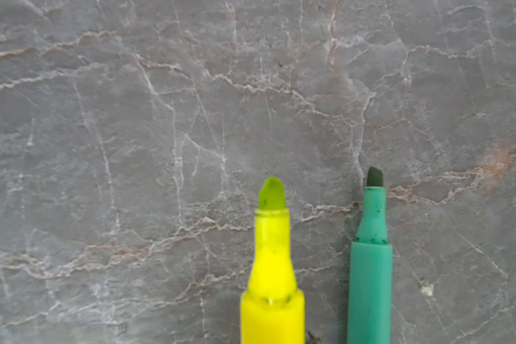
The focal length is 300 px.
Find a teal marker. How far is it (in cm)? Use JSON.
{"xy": [367, 340], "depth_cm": 10.5}
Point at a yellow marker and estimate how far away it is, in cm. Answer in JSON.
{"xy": [272, 299], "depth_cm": 7.2}
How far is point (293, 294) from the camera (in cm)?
7.6
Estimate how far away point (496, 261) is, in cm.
12.8
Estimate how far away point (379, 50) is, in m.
0.123
